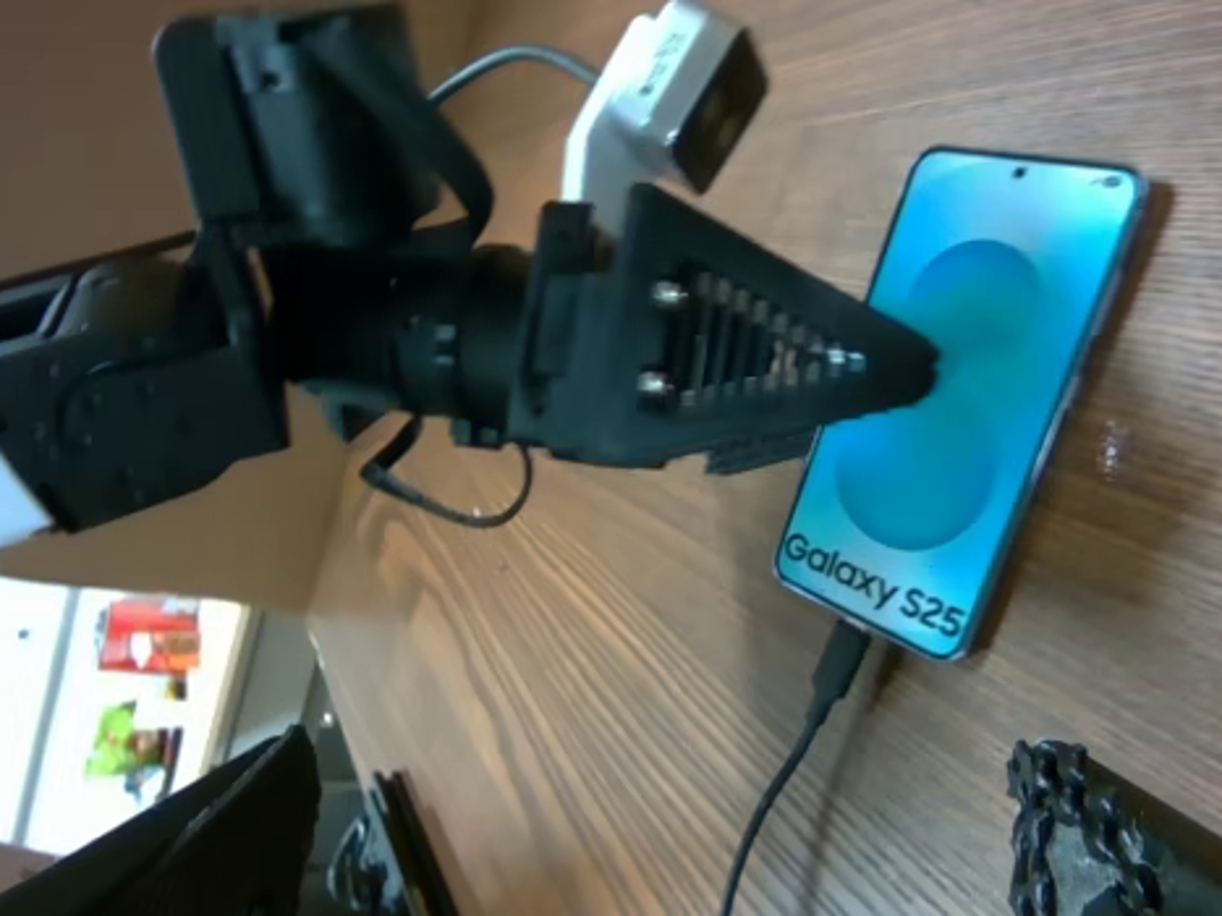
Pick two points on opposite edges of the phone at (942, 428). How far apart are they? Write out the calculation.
Actual size ≈ 14.8 cm
Edge pixels: (871, 626), (1039, 159)
Size in the image = √((1039 − 871)² + (626 − 159)²) = 496 px
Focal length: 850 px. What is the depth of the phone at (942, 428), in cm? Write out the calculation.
Depth = focal length × actual size / size in the image = 850 × 14.8 / 496 = 25.4 cm
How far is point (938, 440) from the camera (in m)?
0.258
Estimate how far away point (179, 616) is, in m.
2.150
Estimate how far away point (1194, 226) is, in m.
0.215
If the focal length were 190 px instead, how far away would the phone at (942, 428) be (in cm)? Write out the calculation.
Depth = focal length × actual size / size in the image = 190 × 14.8 / 496 = 5.7 cm
